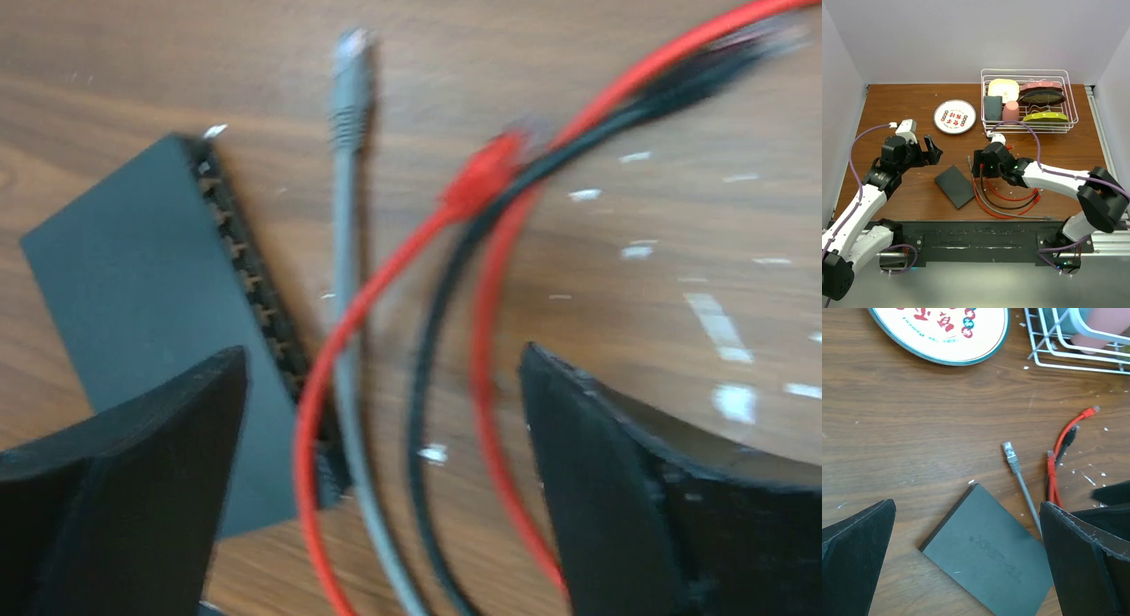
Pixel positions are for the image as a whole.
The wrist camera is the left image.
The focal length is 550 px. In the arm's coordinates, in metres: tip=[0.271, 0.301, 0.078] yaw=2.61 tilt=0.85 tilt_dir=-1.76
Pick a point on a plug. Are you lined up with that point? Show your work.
Plug: at (348, 81)
Spot straight below the gripper: (443, 325)
Gap right in the picture ~ -0.036 m
Gap up in the picture ~ 0.091 m
Picture right, in the arm's axes = (cos(yaw), sin(yaw)) = (cos(2.61), sin(2.61)) = (-0.862, 0.507)
Picture up, in the arm's axes = (-sin(yaw), cos(yaw)) = (-0.507, -0.862)
Move = gap right * picture right + gap up * picture up = -0.036 * (-0.862, 0.507) + 0.091 * (-0.507, -0.862) = (-0.015, -0.097) m
New position = tip + move = (0.271, 0.301) + (-0.015, -0.097) = (0.256, 0.204) m
Distance to move = sqrt((-0.015)**2 + (-0.097)**2) = 0.098 m
Lined up (within 0.02 m)? 0.098 >= 0.02, so no
